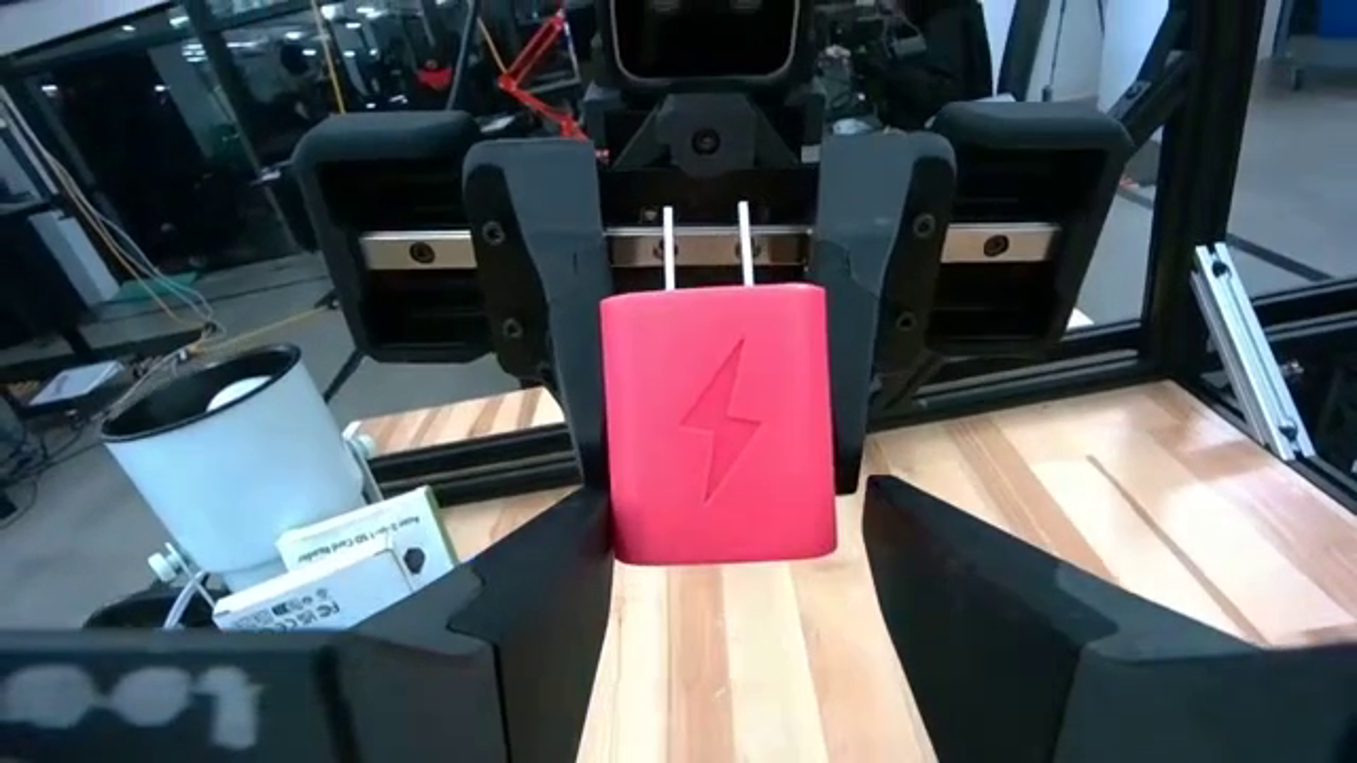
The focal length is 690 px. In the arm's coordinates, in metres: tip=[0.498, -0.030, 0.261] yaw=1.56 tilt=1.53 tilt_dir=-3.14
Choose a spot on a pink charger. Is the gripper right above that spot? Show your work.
Pink charger: at (717, 424)
Going straight down, the gripper lands at: (746, 507)
Error right in the picture ≈ -0.002 m
Error up in the picture ≈ -0.008 m (measured in the arm's xy plane; from this camera angle, the point appears above the landing spot)
Picture right, in the arm's axes = (cos(yaw), sin(yaw)) = (cos(1.56), sin(1.56)) = (0.011, 1.000)
Picture up, in the arm's axes = (-sin(yaw), cos(yaw)) = (-1.000, 0.011)
Move = error right × picture right + error up × picture up = -0.002 × (0.011, 1.000) + (-0.008) × (-1.000, 0.011) = (0.008, -0.002) m
Goal = tip + move = (0.498, -0.030) + (0.008, -0.002) = (0.506, -0.032) m
Length of the move = √(0.008² + (-0.002)²) = 0.008 m
Lined up (within 0.02 m)? 0.008 < 0.02, so yes
